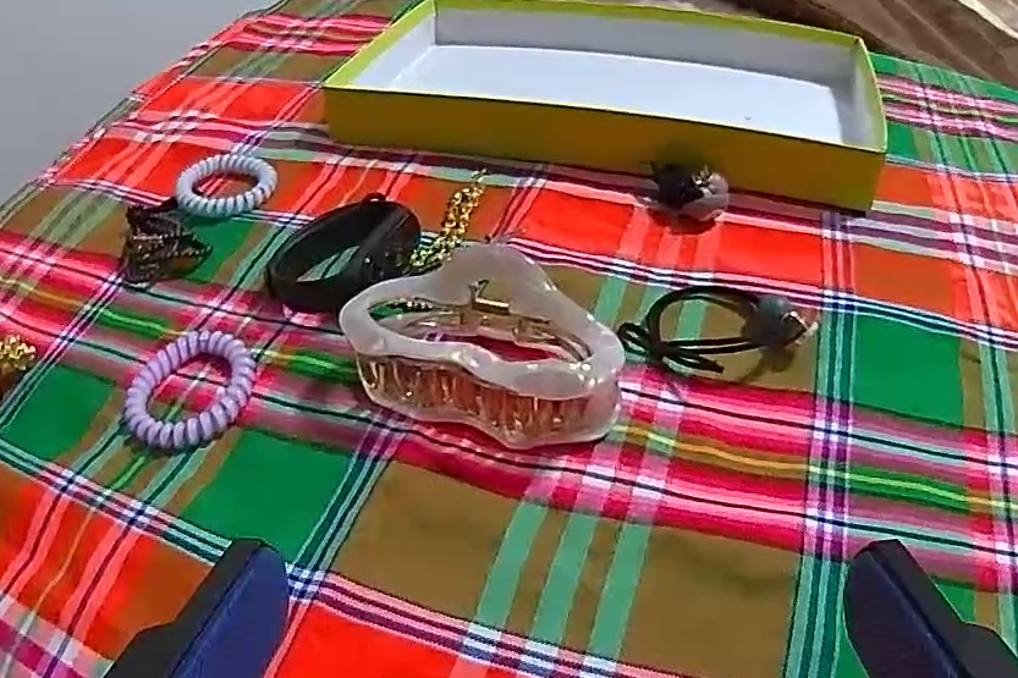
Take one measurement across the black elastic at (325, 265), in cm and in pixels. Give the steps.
Physical span ≈ 6.2 cm
Edges: (274, 296), (412, 214)
Span in pixels = √((412 − 274)² + (296 − 214)²) = 161 px
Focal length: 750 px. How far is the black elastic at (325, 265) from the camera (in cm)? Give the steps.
Distance = focal length × physical span ÷ span in pixels = 750 × 6.2 ÷ 161 = 28.9 cm
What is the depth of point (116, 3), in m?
0.793
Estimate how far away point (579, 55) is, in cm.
44.6
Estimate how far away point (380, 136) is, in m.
0.362
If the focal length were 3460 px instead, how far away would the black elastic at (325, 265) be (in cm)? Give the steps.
Distance = focal length × physical span ÷ span in pixels = 3460 × 6.2 ÷ 161 = 133.2 cm
